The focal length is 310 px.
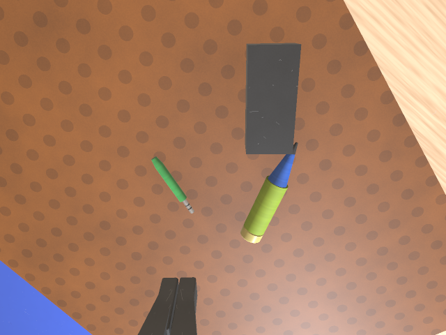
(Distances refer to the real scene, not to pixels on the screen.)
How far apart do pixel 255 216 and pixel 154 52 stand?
0.14m

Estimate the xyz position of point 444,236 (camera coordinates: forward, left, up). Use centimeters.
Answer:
(25.8, -18.2, -5.7)

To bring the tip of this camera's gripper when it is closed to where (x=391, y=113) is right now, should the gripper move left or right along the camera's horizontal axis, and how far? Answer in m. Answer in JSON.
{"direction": "right", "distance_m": 0.136}

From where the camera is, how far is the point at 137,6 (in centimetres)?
19.7

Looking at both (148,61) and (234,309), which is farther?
(234,309)

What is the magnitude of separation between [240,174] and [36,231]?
182mm

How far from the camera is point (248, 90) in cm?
19.5

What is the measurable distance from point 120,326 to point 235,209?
0.18m

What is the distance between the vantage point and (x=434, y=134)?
0.23 m

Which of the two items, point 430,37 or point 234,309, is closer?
point 430,37

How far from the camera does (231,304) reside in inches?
11.62

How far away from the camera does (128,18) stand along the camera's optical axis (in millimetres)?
200

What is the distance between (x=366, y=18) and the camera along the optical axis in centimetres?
19.8

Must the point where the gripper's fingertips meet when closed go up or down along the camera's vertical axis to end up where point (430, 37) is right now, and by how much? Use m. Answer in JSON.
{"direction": "up", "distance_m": 0.136}

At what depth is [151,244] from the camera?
0.886 ft

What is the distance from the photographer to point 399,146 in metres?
0.23

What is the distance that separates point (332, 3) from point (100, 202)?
220 mm

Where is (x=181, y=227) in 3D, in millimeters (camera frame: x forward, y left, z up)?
(262, 35, -50)

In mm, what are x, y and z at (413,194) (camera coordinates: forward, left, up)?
(244, -148, -21)

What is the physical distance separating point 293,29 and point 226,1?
4.6 cm

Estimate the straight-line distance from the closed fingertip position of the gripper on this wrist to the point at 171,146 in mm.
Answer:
120

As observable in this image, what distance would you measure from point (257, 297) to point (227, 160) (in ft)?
0.46

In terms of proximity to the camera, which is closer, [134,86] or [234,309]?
[134,86]

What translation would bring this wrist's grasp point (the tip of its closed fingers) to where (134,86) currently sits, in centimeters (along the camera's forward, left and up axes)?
(8.1, 4.2, 10.8)

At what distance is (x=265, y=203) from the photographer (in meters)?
0.23
